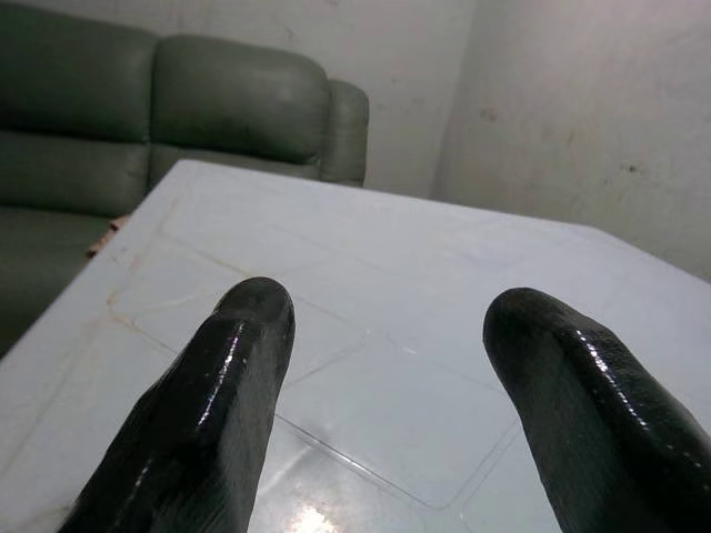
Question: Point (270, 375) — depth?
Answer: about 83 mm

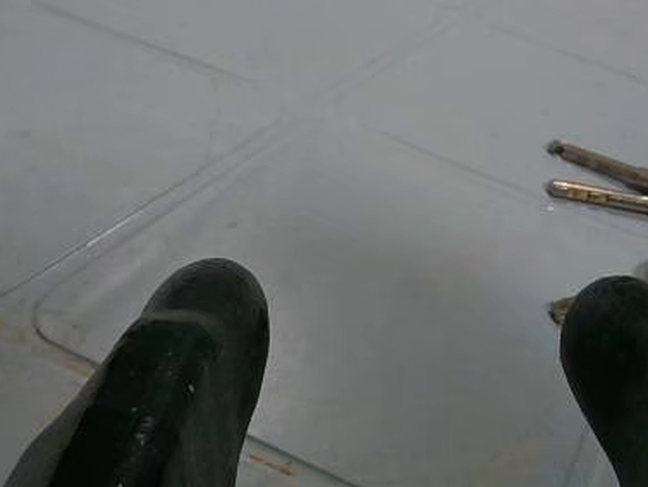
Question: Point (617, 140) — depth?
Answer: about 228 mm

